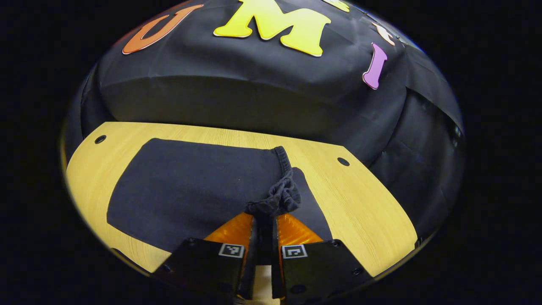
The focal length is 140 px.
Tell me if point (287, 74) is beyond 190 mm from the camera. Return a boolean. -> True
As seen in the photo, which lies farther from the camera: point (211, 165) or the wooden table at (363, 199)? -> I'd go with the wooden table at (363, 199).
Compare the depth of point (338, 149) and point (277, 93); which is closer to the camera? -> The nearer one is point (277, 93).
